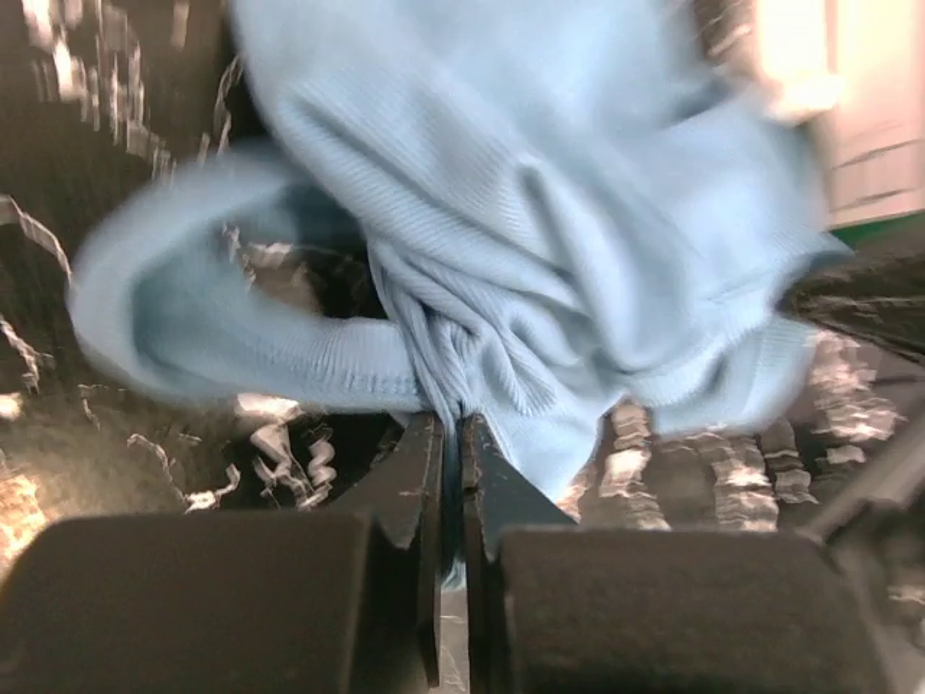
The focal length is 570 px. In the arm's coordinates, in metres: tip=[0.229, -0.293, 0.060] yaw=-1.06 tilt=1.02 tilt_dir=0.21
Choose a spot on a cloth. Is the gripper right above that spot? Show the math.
Cloth: pixel (521, 246)
Where the gripper would land: (457, 425)
Gap right in the picture: about 0.007 m
Gap up in the picture: about 0.044 m
Picture right, in the arm's axes = (cos(yaw), sin(yaw)) = (cos(-1.06), sin(-1.06)) = (0.489, -0.872)
Picture up, in the arm's axes = (-sin(yaw), cos(yaw)) = (0.872, 0.489)
Move = gap right * picture right + gap up * picture up = 0.007 * (0.489, -0.872) + 0.044 * (0.872, 0.489) = (0.042, 0.015) m
Target = tip + move = (0.229, -0.293) + (0.042, 0.015) = (0.271, -0.278) m
Distance to move = sqrt(0.042^2 + 0.015^2) = 0.045 m
Lined up (within 0.02 m)? 0.045 >= 0.02, so no
